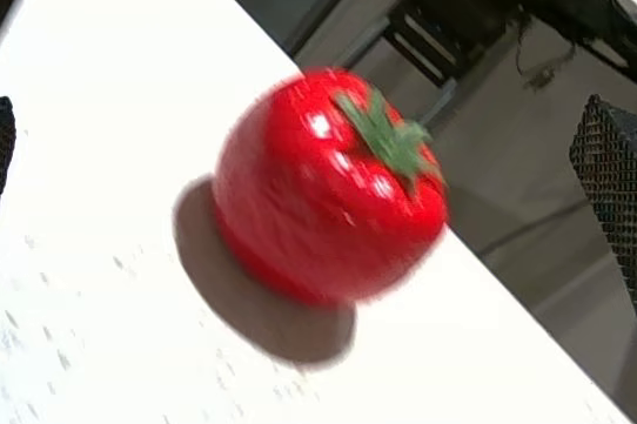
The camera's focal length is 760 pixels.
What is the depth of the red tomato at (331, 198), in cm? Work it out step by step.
Real size ≈ 7.1 cm
Opposite edges: (241, 118), (411, 269)
Apparent size = √((411 − 241)² + (269 − 118)²) = 227 px
Depth = focal length × real size ÷ apparent size = 760 × 7.1 ÷ 227 = 23.8 cm
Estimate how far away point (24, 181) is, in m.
0.236
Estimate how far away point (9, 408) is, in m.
0.181
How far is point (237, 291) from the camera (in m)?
0.252
